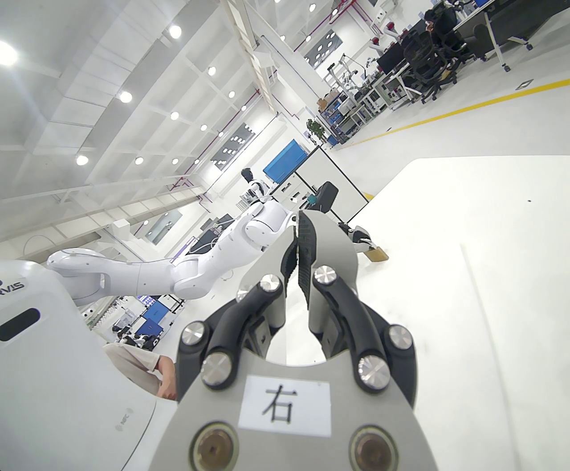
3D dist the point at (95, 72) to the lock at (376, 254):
387 cm
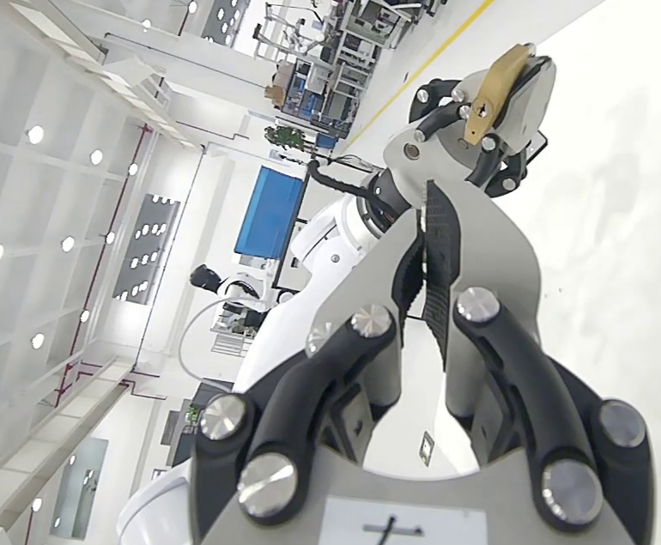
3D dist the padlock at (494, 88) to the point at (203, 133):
652 cm
